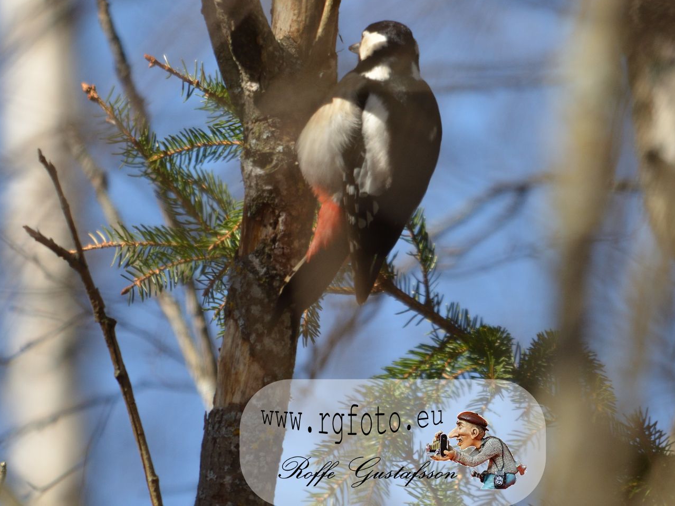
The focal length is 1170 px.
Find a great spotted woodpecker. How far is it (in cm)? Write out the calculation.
Pixel: (366, 163)
Opposite edges: (297, 316), (405, 27)
Span in the image = sqrt((405 - 297)^2 + (316 - 27)^2) = 309 px
Actual span ≈ 21.5 cm
Depth = focal length * actual span / span in the image = 1170 * 21.5 / 309 = 81.4 cm
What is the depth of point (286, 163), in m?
0.635
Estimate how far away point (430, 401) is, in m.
0.676
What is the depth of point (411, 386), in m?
0.682
